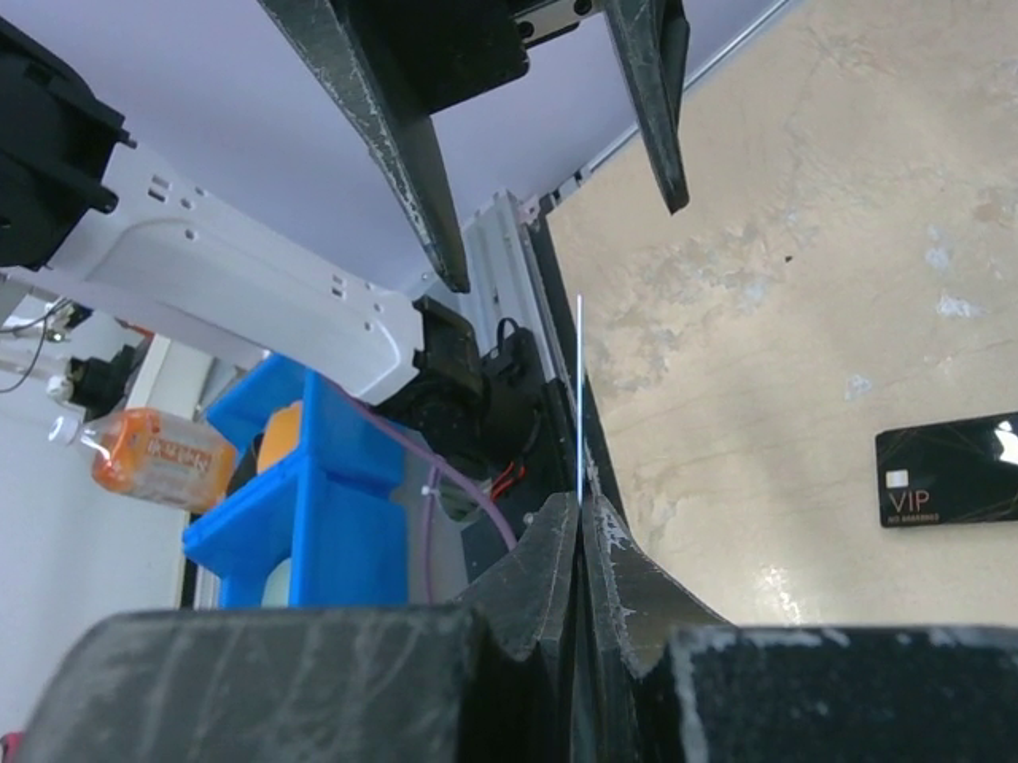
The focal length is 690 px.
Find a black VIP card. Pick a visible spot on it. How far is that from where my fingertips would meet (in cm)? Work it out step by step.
Where the fingertips would meet: at (582, 513), depth: about 14.8 cm
Black VIP card: at (993, 468), depth: about 34.2 cm
Ahead = object depth - fingertip depth = 34.2 - 14.8 = 19.4 cm
Right of the fingertips: about 20.2 cm
Down from the fingertips: about 1.2 cm
Total distance = sqrt(ahead^2 + right^2 + down^2) = sqrt(19.4^2 + 20.2^2 + 1.2^2) = 28.0 cm
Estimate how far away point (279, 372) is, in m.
0.688
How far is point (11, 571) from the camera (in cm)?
213.1
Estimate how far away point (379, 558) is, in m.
0.586
